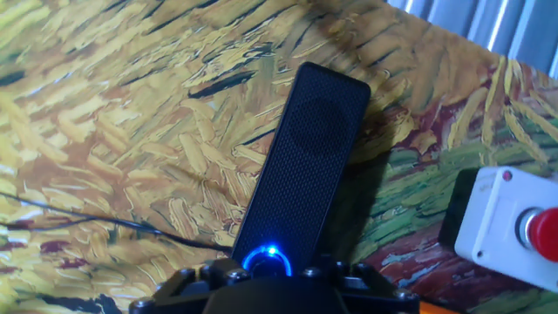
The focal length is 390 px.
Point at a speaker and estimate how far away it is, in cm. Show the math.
Pixel: (324, 109)
Endpoints: (265, 162), (336, 188)
Size in the image = √((336 - 265)² + (188 - 162)²) = 76 px
True size ≈ 5.6 cm
Distance = focal length × true size / size in the image = 390 × 5.6 / 76 = 28.7 cm
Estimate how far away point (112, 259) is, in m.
0.338
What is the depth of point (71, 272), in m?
0.338
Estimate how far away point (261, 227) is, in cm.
28.8
